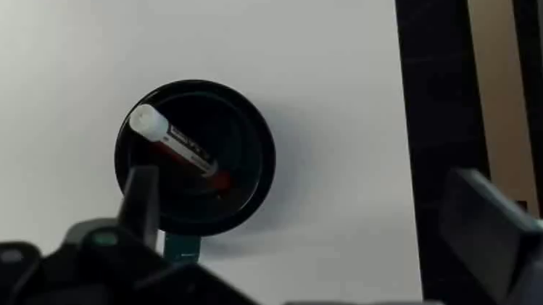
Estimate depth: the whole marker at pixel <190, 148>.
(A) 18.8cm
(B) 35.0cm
(B) 35.0cm
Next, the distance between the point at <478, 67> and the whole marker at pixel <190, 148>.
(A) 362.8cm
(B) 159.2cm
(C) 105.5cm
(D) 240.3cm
(C) 105.5cm
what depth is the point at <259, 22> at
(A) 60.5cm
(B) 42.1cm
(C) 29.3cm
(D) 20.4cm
(B) 42.1cm
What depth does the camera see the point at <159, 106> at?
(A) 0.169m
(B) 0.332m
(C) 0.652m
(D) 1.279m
(B) 0.332m
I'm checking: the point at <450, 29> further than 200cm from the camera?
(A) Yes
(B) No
(B) No
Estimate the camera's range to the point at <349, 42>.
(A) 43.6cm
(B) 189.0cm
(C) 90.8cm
(A) 43.6cm
